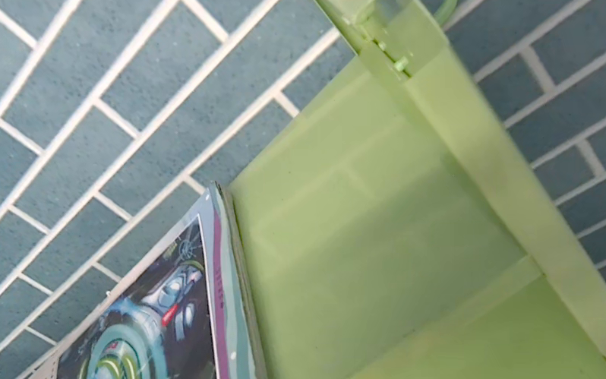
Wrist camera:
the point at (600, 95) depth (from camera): 372 millimeters
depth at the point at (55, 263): 426 millimeters
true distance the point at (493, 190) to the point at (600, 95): 268 millimeters
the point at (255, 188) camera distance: 327 millimeters
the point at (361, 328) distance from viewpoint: 196 millimeters
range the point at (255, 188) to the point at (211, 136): 63 millimeters
